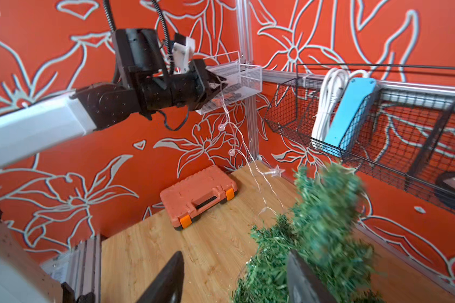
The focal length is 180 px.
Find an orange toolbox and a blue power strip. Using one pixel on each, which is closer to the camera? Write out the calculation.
Orange toolbox: pixel (208, 187), depth ≈ 72.3 cm
Blue power strip: pixel (360, 86), depth ≈ 37.7 cm
Compare the depths: 37.7 < 72.3
Closer: blue power strip
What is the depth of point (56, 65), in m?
0.46
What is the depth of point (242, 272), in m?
0.50
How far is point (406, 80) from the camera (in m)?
0.37
